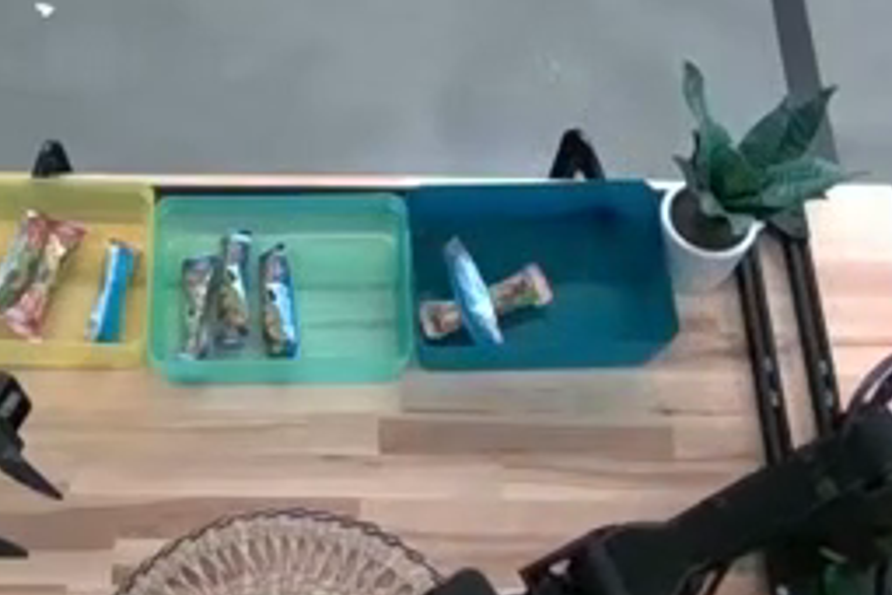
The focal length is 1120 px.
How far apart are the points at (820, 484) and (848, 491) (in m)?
0.02
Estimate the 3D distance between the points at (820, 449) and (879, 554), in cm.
29.6
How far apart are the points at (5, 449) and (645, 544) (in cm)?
46.8
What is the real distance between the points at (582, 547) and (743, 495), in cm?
11.1
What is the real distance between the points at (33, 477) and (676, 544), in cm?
46.2
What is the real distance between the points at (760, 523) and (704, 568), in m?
0.05
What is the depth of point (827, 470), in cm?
67.8
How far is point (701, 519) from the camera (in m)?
0.72
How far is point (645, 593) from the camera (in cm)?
72.9
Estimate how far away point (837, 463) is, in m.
0.68
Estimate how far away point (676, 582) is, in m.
0.72
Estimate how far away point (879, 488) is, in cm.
66.3
